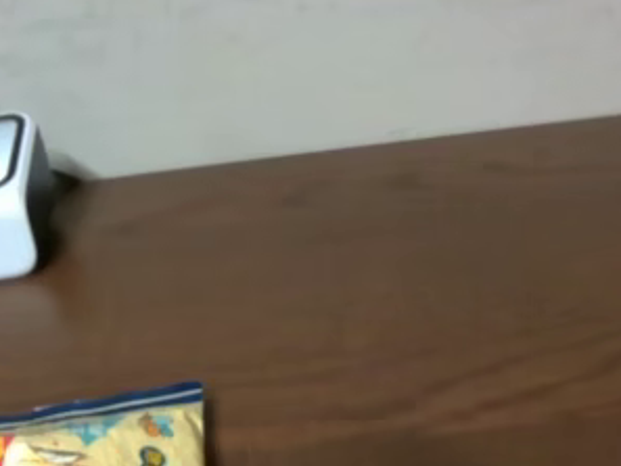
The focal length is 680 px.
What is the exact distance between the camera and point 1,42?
1.807 ft

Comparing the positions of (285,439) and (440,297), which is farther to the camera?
(440,297)

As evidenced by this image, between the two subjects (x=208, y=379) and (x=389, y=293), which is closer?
(x=208, y=379)

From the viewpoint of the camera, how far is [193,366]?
379 millimetres

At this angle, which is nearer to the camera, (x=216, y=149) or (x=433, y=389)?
(x=433, y=389)

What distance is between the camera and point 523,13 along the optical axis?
57.4 centimetres

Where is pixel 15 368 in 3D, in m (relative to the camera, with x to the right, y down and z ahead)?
(-0.176, 0.081, 0.393)

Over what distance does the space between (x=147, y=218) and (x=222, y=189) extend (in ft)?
0.23

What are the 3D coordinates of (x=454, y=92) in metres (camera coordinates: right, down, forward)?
(0.125, -0.122, 0.603)

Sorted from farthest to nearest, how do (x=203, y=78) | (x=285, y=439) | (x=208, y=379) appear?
1. (x=203, y=78)
2. (x=208, y=379)
3. (x=285, y=439)

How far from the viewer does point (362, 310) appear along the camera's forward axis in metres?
0.41

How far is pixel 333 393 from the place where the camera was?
350mm

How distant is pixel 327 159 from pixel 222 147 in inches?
3.72

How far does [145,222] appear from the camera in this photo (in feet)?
1.77

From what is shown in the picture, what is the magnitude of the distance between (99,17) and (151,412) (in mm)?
369

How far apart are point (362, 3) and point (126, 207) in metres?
0.26

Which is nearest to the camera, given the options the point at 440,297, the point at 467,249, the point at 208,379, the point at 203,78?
the point at 208,379

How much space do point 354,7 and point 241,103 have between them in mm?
123

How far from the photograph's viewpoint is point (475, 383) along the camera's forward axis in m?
0.35

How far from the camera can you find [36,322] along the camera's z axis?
0.43 m

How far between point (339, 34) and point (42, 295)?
0.32m

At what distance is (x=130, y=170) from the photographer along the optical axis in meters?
0.62

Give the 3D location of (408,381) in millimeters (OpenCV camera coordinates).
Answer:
(51, 77, 353)
